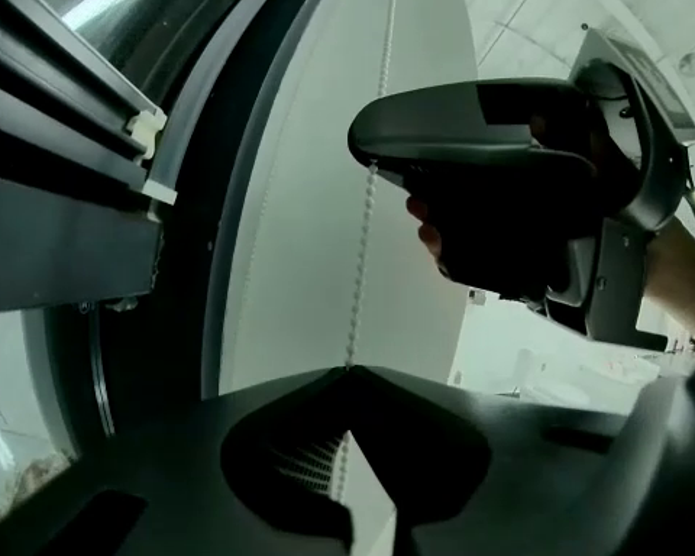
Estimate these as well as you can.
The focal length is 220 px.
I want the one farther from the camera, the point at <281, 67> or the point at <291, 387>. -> the point at <281, 67>
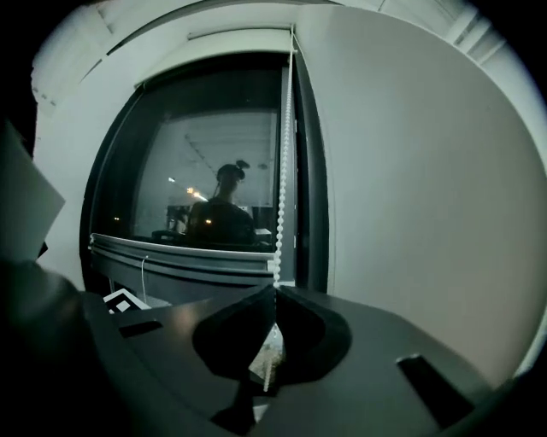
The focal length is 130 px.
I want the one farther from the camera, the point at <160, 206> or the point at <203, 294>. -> the point at <160, 206>
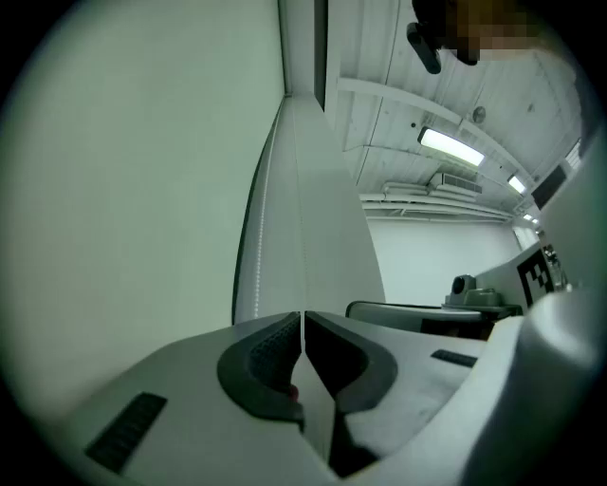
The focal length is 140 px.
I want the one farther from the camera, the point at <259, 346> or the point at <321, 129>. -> the point at <321, 129>
